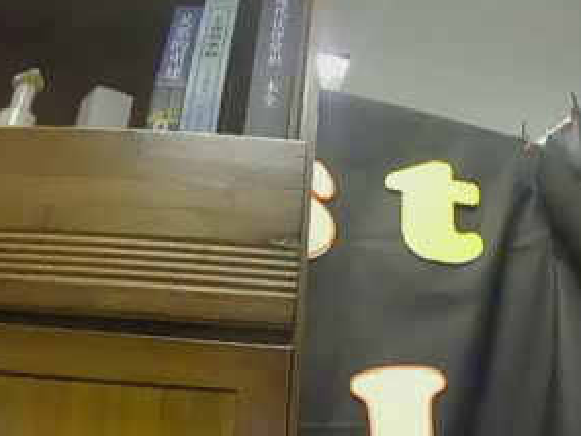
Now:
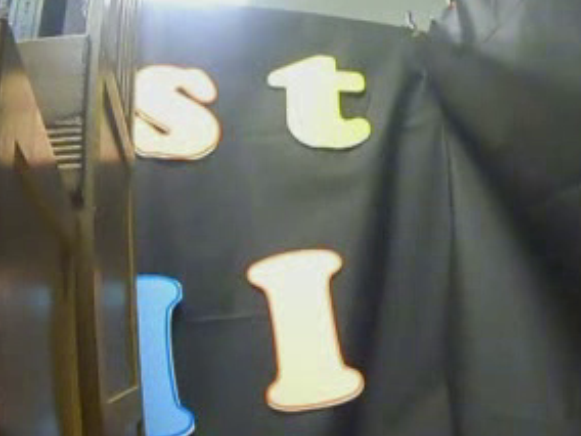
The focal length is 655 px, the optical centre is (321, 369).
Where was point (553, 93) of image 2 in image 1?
out of view
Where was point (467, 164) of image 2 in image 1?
[575, 293]
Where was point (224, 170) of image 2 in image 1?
[335, 273]
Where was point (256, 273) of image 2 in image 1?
[359, 384]
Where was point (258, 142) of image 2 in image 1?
[371, 247]
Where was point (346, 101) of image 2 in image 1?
[460, 213]
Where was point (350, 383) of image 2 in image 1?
out of view
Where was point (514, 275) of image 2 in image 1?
out of view
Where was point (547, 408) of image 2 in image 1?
out of view
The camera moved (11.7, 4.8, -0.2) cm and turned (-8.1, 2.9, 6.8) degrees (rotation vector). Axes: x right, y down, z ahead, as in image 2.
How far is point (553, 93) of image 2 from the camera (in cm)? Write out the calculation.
In image 1: out of view, so can't triangulate
Estimated depth ≈ 83.1 cm
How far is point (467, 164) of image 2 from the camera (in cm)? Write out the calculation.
In image 1: (575, 293)
Lens distortion: too large to triangulate
Estimated depth ≈ 113.0 cm
